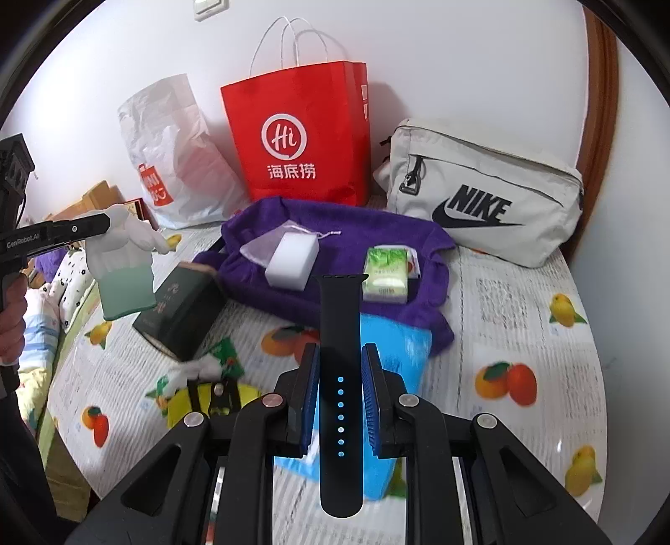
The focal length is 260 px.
> Measure how far the grey pouch at x=482, y=201 and the surface at x=182, y=326 are from each other.
Options: 27.6cm | 42.9cm
42.9cm
> What's the spatial distance between the surface at x=401, y=132 and the surface at x=510, y=217?
Options: 21.7cm | 15.3cm
21.7cm
> Give me the range from the camera to the surface at x=351, y=171.
Options: 128.1cm | 70.4cm | 38.7cm
38.7cm
> How far is the surface at x=544, y=293 to the surface at x=481, y=301?
Options: 12.5cm | 5.7cm
12.5cm
> How far does the camera sit from the surface at x=510, y=217?
Options: 51.9cm | 30.9cm | 18.4cm
30.9cm
> How far does the grey pouch at x=482, y=201 lie from the point of view of this shot?
Options: 16.6cm | 32.0cm
32.0cm
